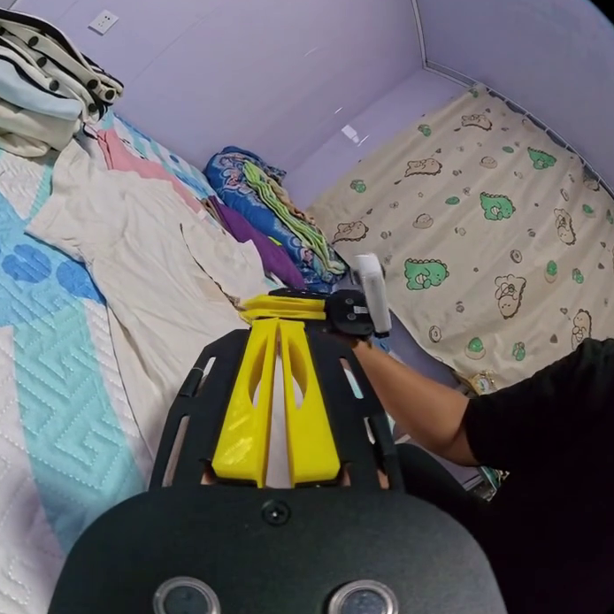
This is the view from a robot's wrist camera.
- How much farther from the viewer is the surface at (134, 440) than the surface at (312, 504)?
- 99 mm
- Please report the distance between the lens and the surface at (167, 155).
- 1153 mm
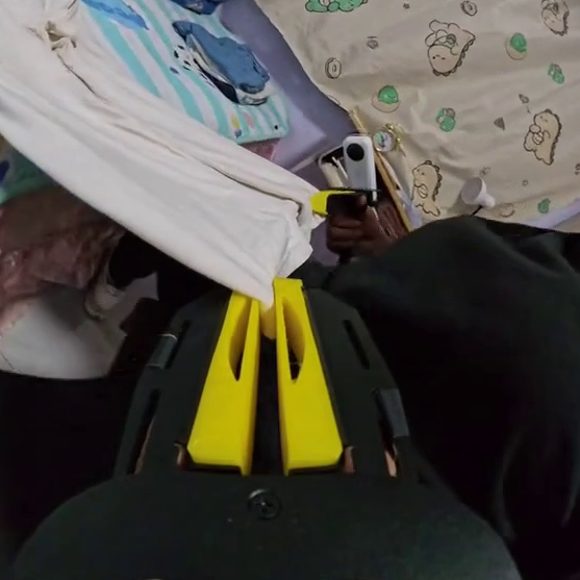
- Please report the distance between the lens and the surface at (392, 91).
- 1151 mm
